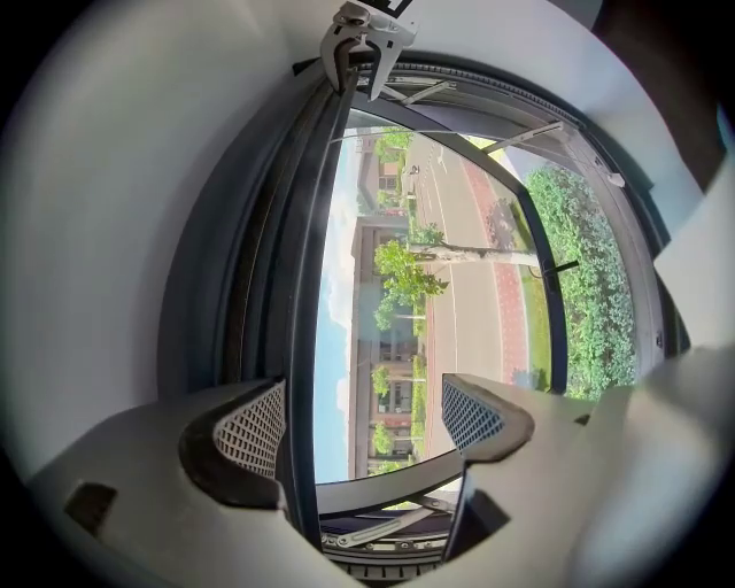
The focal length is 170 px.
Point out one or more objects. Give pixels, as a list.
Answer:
- slim dark rail (300,343)

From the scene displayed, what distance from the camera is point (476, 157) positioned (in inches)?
17.12

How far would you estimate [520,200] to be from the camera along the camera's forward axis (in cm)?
53.9
